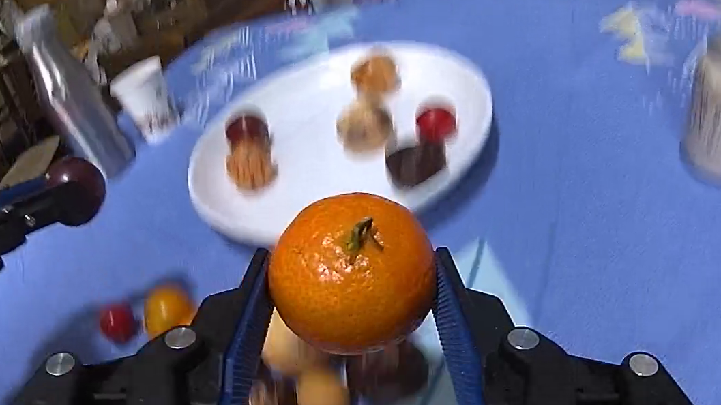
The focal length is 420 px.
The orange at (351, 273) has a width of 4 centimetres.
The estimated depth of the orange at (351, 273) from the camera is 10 centimetres.
